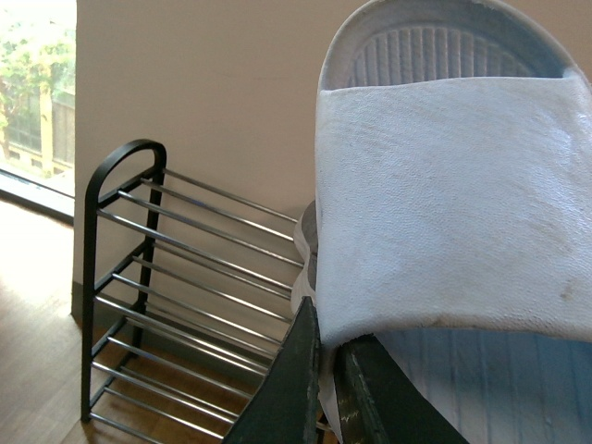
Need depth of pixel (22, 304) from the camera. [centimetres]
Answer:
79.0 cm.
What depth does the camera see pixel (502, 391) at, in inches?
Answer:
4.5 in.
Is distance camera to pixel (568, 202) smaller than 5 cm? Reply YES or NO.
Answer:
NO.
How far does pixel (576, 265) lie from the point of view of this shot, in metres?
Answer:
0.076 m.
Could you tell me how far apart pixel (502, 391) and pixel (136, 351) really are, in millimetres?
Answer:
757 mm.
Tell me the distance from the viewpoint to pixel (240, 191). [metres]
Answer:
0.562 m.
